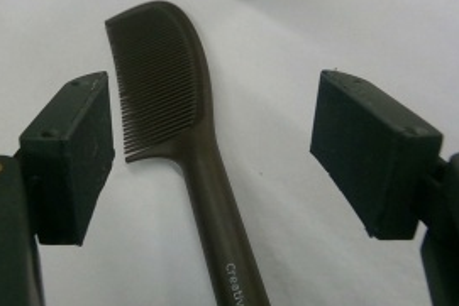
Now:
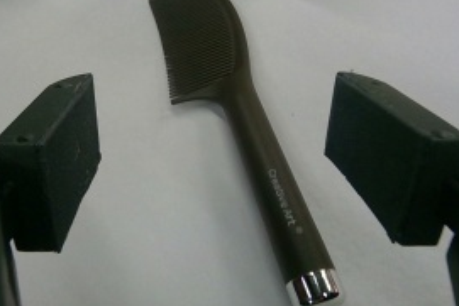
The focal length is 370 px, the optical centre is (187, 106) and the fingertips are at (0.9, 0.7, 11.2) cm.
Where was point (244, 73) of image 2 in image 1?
[206, 126]
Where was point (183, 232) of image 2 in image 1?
out of view
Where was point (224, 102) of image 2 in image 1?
[182, 160]
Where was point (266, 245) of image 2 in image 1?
out of view
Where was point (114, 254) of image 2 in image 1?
out of view
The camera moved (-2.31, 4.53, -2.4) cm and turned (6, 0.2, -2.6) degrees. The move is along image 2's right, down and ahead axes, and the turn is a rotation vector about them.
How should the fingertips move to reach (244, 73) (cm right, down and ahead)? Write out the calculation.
Same point in image 1: (206, 126)
Lens distortion: small
Corrected for the turn = (206, 126) rotated by (-6, -0.2, 2.6) degrees = (203, 166)
Disparity in y = 166 − 73 = 93 px
Pixels from centre = 166 − 106 = 60 px
Depth = (focal length × move down − pixels from centre × move ahead) / disparity = (370 × 4.53 − 60 × (-2.4)) / 93 = (1676.1 − (-144)) / 93 = 1820.1 / 93 = 19.6 cm
Right of the camera = (x − centre x) × depth / focal length = (244 − 187) × 19.6 / 370 = 3.0 cm
Down from the camera = (y − centre y) × depth / focal length = (73 − 106) × 19.6 / 370 = -1.7 cm
Offset = (right, down, depth) − fingertips = (3.0, -1.7, 19.6) − (0.9, 0.7, 11.2) = (2.1, -2.4, 8.4) cm
Between the fingers? no
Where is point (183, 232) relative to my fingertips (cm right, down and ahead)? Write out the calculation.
Same point in image 1: out of view, so can't triangulate
Depth by eye ≈ 16.3 cm
Right of the camera = (x − centre x) × depth / focal length = (183 − 187) × 16.3 / 370 = -0.2 cm
Down from the camera = (y − centre y) × depth / focal length = (232 − 106) × 16.3 / 370 = 5.6 cm
Offset = (right, down, depth) − fingertips = (-0.2, 5.6, 16.3) − (0.9, 0.7, 11.2) = (-1.1, 4.9, 5.1) cm
Between the fingers? no
